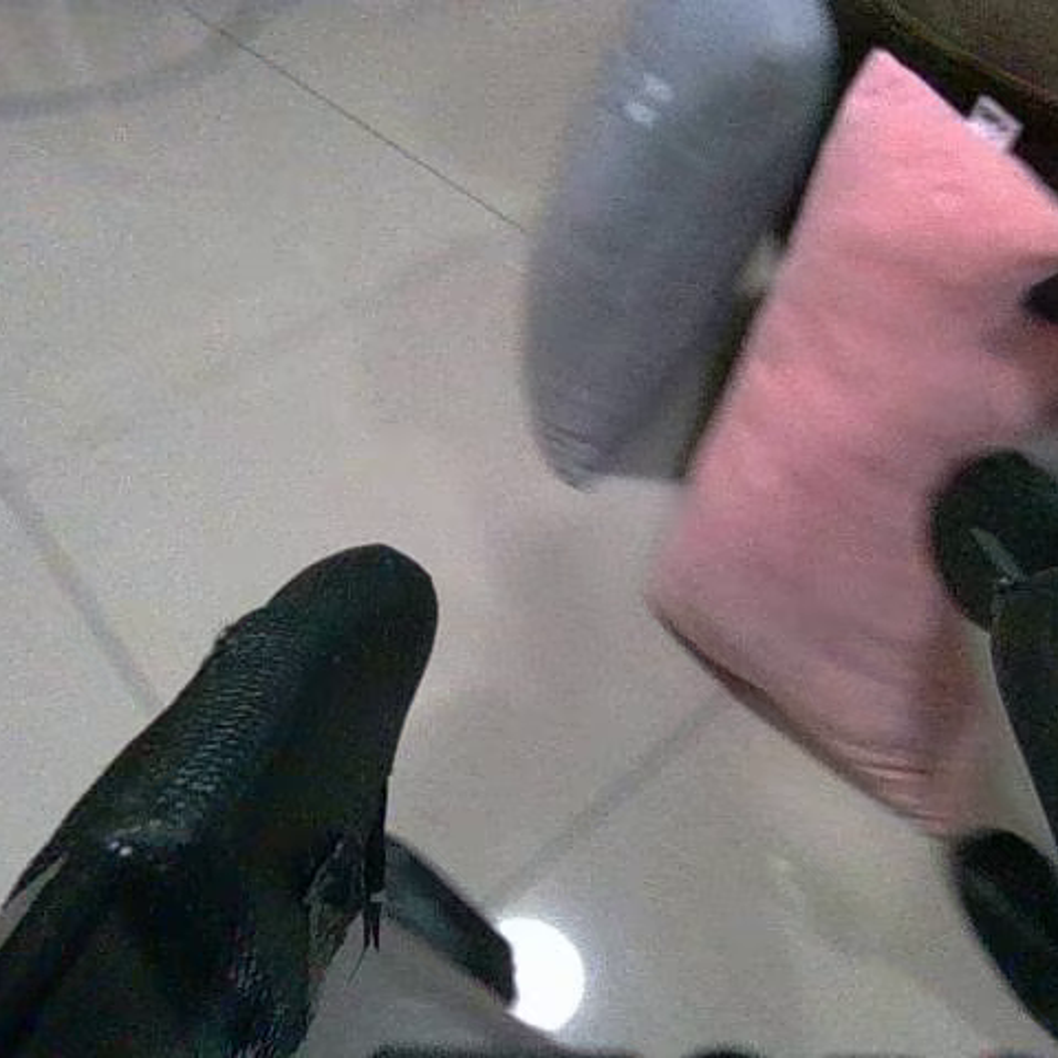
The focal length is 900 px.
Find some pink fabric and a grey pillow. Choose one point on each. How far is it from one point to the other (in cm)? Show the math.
Pink fabric: at (898, 362), depth ≈ 49.3 cm
Grey pillow: at (693, 148), depth ≈ 55.9 cm
Difference in the image plane ≈ 18.1 cm
Depth difference = 55.9 - 49.3 = 6.6 cm
Total distance = sqrt(difference in the image plane^2 + depth difference^2) = sqrt(18.1^2 + 6.6^2) = 19.3 cm
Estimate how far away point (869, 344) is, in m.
0.505
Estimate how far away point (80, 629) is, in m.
0.689
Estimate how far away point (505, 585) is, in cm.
72.3
